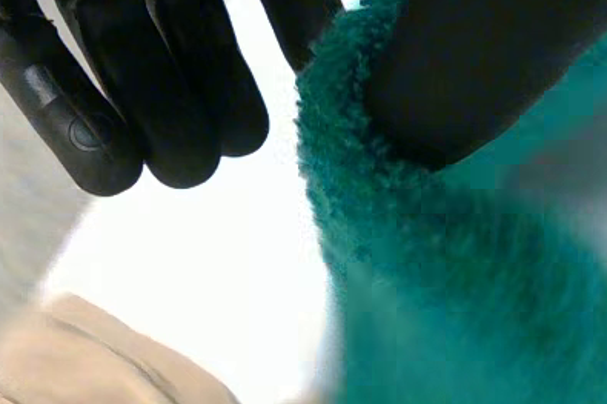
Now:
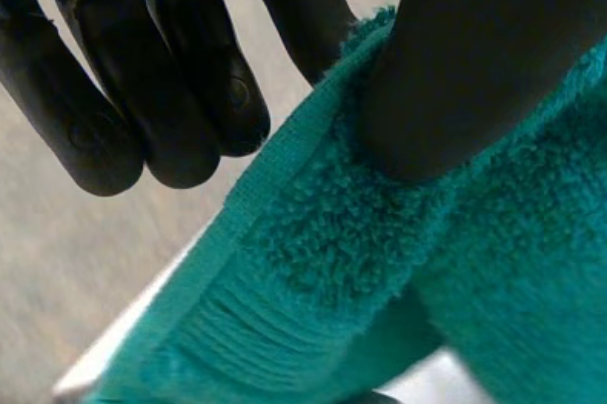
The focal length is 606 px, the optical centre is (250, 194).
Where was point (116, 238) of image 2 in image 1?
out of view
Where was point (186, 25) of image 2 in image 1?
moved
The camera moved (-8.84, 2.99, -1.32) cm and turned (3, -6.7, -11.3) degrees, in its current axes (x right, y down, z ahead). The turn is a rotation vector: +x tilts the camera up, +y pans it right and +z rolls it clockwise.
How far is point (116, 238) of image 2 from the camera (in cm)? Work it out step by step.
In image 1: out of view, so can't triangulate
Depth by eye ≈ 63.2 cm
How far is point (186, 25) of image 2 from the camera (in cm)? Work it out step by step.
In image 1: it moved, so can't triangulate
Depth by eye ≈ 13.3 cm
